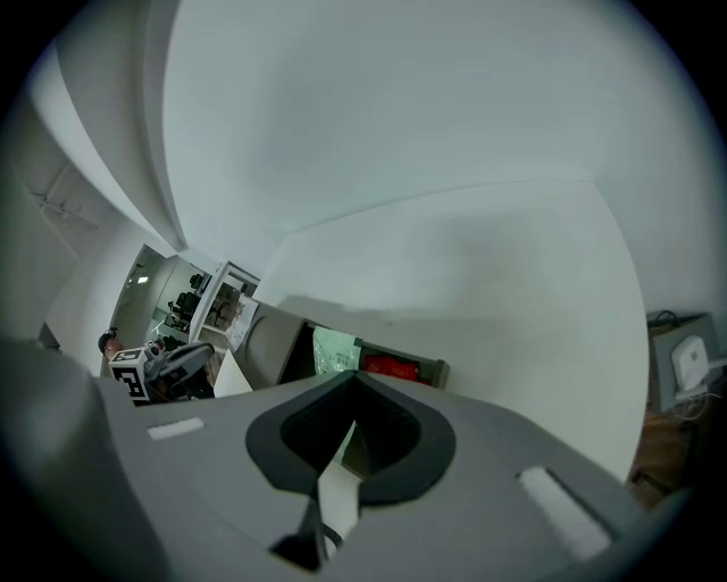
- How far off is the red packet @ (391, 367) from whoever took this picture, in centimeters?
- 15.6 centimeters
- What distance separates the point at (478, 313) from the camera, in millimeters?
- 152 millimeters
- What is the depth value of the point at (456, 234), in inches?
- 8.1 inches
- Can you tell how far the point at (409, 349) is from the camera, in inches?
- 7.0 inches
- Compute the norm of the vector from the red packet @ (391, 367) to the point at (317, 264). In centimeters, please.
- 27.8 centimeters
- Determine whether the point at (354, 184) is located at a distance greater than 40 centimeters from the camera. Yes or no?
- No
